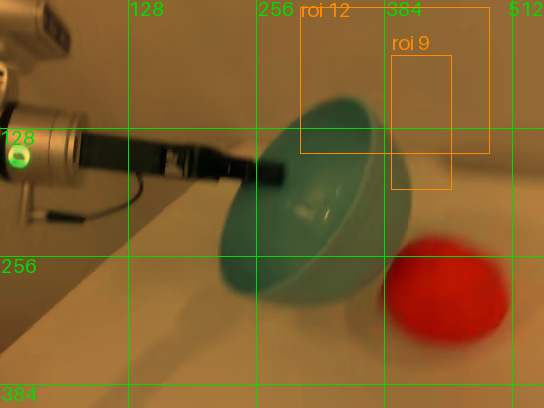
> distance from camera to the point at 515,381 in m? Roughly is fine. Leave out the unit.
0.34
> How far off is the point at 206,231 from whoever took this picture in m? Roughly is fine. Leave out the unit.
0.71
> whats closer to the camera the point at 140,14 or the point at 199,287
point at 199,287
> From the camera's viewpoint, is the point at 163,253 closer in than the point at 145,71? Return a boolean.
True
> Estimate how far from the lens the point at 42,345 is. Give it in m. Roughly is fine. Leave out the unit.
0.67
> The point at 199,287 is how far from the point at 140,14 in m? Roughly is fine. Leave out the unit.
0.41
